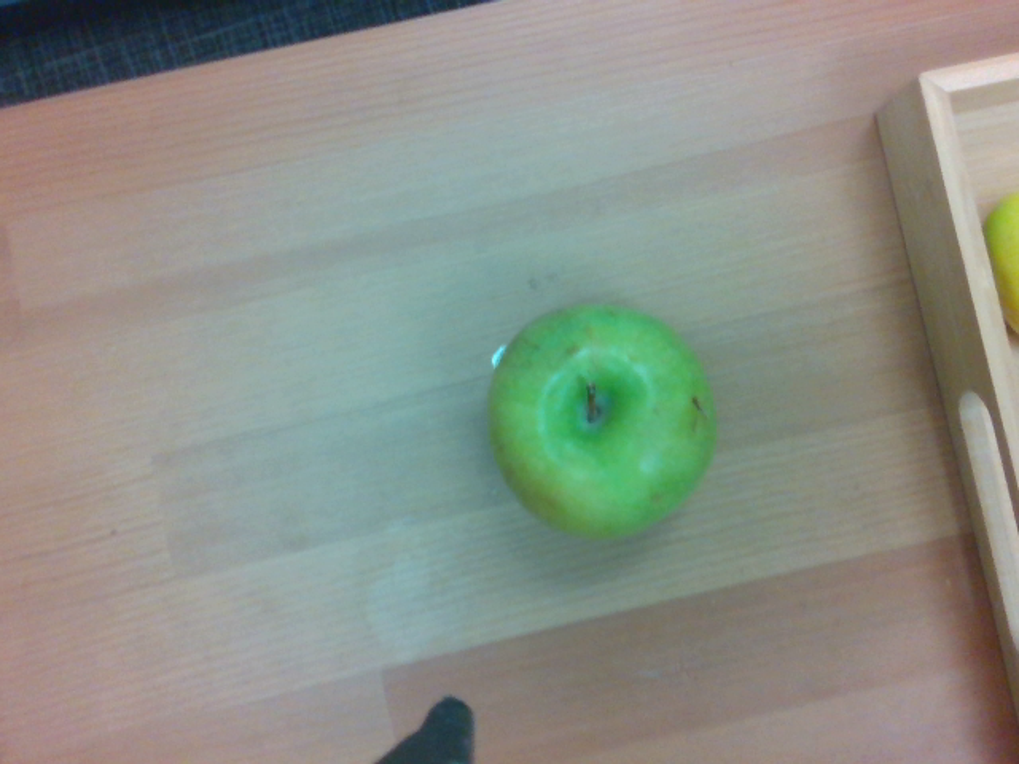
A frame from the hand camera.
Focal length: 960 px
would the apple located at x=602, y=425 be more than 3 cm across
Yes.
Let me know the depth of the apple located at x=602, y=425. Measure in centimeters. Roughly is fine.
27 cm.
